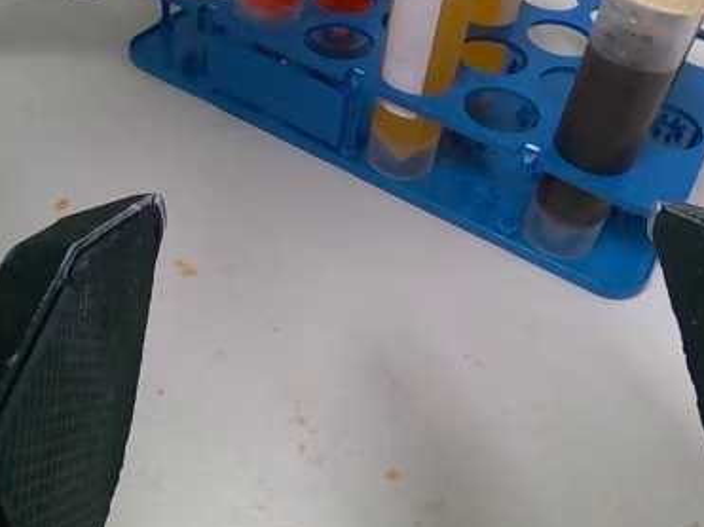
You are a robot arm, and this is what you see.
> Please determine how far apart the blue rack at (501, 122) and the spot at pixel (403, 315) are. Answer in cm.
8.3 centimeters
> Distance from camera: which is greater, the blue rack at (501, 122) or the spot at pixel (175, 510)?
The blue rack at (501, 122)
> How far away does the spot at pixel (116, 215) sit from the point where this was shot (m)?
0.083 meters
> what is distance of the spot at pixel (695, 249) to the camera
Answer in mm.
91 millimeters
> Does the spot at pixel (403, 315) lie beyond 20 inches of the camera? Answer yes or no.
No
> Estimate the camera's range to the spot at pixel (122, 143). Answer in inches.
11.5 inches
